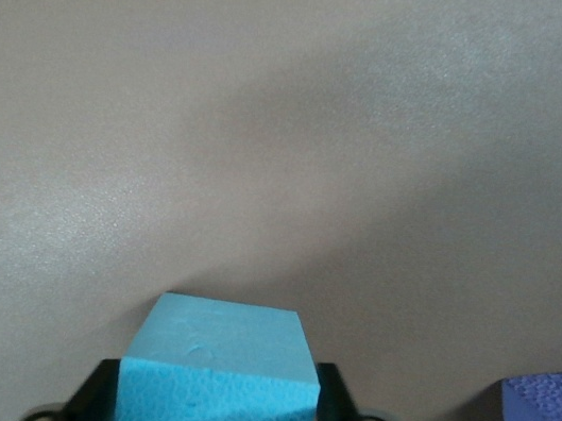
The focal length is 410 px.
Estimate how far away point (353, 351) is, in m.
0.182
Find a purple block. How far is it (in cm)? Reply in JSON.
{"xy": [542, 404], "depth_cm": 16.5}
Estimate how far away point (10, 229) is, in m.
0.176
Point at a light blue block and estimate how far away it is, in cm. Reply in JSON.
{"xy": [218, 384], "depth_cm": 12.1}
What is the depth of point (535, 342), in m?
0.181
